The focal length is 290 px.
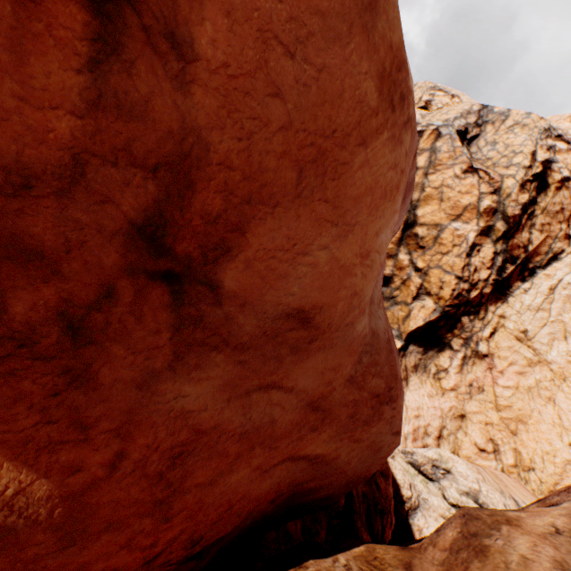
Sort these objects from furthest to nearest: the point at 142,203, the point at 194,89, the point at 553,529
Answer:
the point at 553,529
the point at 142,203
the point at 194,89

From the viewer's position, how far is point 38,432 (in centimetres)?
180

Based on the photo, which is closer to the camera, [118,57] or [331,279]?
[118,57]

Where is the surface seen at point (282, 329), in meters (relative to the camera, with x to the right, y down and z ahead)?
(-0.03, 0.45, 2.94)

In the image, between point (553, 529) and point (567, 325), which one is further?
point (567, 325)

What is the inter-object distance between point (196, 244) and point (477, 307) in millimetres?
22139

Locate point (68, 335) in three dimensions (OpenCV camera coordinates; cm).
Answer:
(-135, 31, 178)

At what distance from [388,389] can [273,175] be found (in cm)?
429

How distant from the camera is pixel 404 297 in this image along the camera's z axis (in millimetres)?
20722

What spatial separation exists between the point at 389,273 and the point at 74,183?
22.0 meters

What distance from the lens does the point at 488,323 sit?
787 inches

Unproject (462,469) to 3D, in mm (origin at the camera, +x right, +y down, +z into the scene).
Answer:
(9478, 9871, 15440)

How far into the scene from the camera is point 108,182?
1.66 meters

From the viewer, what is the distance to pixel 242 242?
7.49 ft

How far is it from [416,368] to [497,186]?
13.3 meters

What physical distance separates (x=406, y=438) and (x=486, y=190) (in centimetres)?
1670

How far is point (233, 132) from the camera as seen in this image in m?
1.82

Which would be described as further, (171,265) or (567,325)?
(567,325)

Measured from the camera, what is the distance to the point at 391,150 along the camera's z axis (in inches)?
103

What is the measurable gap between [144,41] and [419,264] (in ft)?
70.2

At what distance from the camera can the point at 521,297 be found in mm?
20003

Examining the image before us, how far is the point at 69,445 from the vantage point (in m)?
1.91

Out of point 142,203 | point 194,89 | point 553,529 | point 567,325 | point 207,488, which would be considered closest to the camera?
point 194,89
